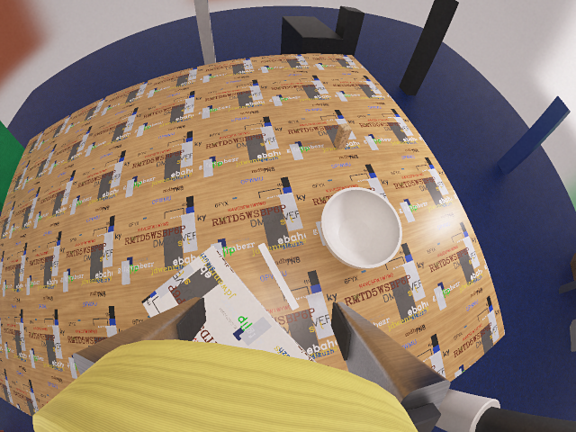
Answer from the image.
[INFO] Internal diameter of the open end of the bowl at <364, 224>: 10.8 centimetres
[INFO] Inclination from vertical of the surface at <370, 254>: 58°
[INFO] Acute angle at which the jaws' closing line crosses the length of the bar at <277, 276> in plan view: 61°
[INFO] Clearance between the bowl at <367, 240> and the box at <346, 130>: 10.5 centimetres
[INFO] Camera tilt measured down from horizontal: 65°
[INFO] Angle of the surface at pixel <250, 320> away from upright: 90°
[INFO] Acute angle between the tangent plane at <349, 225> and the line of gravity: 90°
